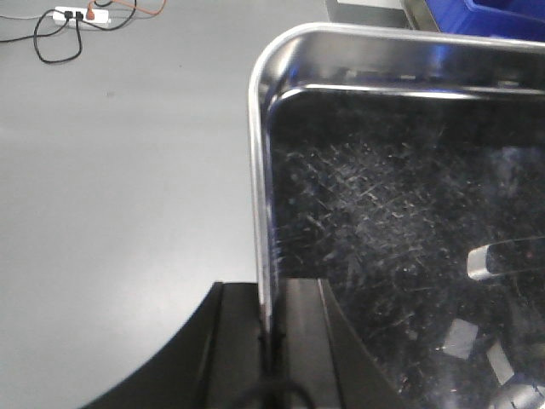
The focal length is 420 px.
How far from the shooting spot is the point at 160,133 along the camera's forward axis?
1488 millimetres

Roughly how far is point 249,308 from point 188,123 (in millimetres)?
1527

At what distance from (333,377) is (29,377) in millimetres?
1489

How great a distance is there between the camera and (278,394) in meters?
0.083

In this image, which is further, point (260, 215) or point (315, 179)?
point (315, 179)

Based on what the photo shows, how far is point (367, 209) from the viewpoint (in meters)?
0.199

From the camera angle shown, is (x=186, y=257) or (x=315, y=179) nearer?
(x=315, y=179)

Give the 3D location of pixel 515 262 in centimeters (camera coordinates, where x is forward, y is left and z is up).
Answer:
(20.9, -12.5, -3.9)

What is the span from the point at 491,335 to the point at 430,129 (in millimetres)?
100

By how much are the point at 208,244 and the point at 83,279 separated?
42.3 cm

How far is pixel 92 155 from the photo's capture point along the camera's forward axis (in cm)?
134.0

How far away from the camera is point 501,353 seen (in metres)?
0.179

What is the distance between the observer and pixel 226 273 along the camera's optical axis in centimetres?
148.4

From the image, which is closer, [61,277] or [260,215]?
[260,215]

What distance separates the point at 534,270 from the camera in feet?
0.717

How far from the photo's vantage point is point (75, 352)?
1.221 meters

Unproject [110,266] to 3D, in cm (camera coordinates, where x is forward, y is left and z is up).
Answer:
(105.1, 37.5, -20.2)
